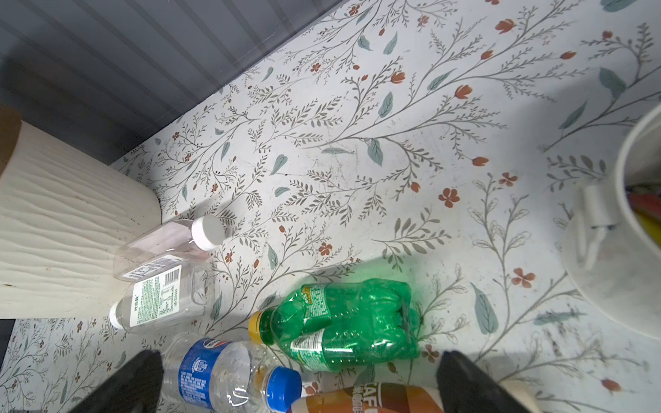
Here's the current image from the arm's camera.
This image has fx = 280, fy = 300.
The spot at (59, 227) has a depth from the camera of twelve inches.
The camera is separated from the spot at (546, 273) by nine inches.
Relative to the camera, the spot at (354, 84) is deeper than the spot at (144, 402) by eleven inches.
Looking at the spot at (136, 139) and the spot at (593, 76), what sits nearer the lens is the spot at (593, 76).
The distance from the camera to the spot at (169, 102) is twenty-one inches.
